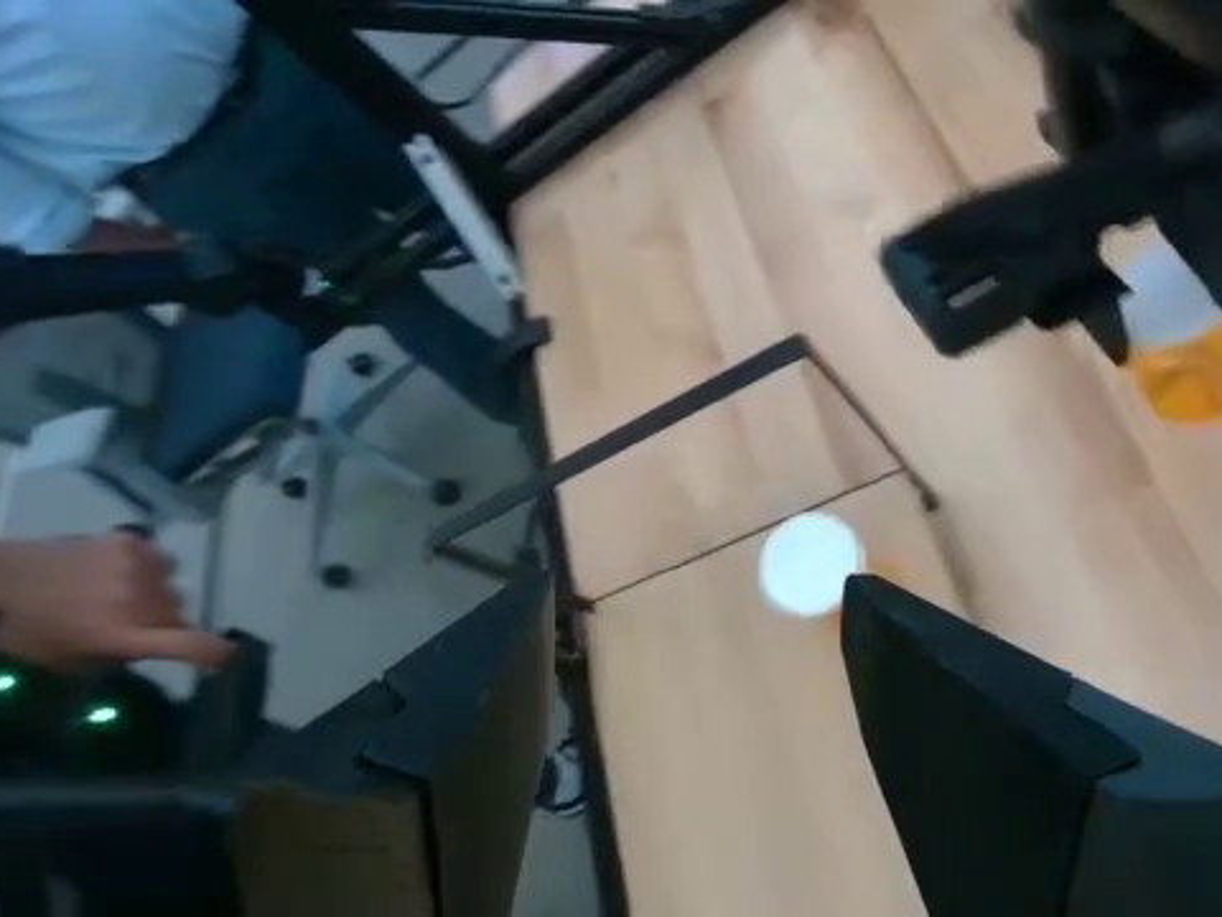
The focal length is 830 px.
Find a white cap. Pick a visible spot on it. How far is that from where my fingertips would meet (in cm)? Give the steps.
Where the fingertips would meet: pixel (709, 606), depth ≈ 10.9 cm
White cap: pixel (815, 546), depth ≈ 35.3 cm
Ahead = object depth - fingertip depth = 35.3 - 10.9 = 24.4 cm
Right of the fingertips ≈ 6.9 cm
Down from the fingertips ≈ 1.6 cm
Total distance = √(ahead² + right² + down²) = √(24.4² + 6.9² + 1.6²) = 25.4 cm
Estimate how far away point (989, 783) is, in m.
0.071
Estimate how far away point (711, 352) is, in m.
0.567
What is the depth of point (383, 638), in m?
1.847
